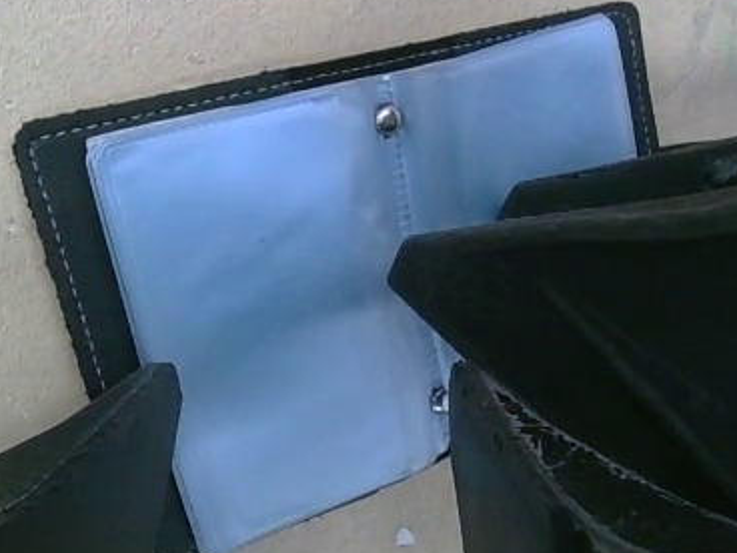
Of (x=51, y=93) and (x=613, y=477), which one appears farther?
(x=51, y=93)

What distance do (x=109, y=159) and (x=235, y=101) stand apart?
0.031 metres

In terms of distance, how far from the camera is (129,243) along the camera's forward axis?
0.155 metres

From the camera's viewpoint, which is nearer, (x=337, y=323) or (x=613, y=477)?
(x=613, y=477)

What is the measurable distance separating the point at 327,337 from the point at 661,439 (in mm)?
80

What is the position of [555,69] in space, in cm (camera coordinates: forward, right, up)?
(19.3, 4.7, 5.2)

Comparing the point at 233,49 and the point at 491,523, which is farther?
the point at 233,49

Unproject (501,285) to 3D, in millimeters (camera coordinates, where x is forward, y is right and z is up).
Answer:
(142, 24, -2)

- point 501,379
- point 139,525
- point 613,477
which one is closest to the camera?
point 613,477

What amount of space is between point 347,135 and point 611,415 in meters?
0.083

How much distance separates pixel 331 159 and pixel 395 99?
22 mm

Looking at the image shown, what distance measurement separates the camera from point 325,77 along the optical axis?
0.175m

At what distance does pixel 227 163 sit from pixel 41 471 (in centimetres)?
8.3

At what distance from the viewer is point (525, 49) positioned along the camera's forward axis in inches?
7.49

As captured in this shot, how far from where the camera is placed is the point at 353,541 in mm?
203

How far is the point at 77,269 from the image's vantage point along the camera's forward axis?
159 mm

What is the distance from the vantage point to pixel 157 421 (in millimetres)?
129

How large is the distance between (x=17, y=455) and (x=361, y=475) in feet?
0.362

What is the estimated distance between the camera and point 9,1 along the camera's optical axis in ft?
0.483

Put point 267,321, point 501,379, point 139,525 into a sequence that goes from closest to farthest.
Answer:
point 139,525 < point 501,379 < point 267,321

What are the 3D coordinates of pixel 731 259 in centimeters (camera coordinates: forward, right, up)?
(11.3, 5.3, 0.3)

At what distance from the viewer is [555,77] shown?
0.193m

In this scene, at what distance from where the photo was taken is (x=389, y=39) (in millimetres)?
181
